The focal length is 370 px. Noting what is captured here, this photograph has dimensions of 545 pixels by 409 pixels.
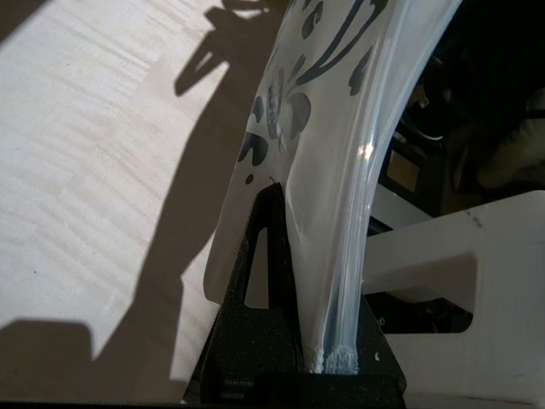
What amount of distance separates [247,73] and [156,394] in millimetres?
255

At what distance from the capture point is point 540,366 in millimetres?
205

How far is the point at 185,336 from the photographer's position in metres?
0.230

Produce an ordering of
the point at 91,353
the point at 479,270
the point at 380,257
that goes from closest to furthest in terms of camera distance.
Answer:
the point at 91,353
the point at 479,270
the point at 380,257

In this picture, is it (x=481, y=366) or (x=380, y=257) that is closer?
(x=481, y=366)

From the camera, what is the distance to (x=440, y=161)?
0.593 meters

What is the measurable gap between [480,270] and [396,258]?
9.4 cm

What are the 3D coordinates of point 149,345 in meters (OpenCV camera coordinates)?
(-0.074, 0.084, 0.215)

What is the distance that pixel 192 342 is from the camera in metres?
0.232

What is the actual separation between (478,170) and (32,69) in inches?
68.62

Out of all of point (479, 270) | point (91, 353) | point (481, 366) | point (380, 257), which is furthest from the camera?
point (380, 257)

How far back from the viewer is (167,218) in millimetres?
244

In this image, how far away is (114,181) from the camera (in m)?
0.232

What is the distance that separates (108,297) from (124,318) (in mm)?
16

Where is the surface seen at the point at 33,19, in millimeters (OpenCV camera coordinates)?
(-158, -123, 235)

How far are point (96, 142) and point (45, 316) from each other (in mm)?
110

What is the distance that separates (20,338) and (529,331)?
27.7 centimetres

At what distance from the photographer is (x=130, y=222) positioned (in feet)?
0.754

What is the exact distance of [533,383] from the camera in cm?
20.5

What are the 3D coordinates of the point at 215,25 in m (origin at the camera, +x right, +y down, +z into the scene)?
(-0.050, -0.154, 0.317)

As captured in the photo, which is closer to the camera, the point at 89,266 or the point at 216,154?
the point at 89,266

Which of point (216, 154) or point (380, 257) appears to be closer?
point (216, 154)

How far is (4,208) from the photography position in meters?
0.195
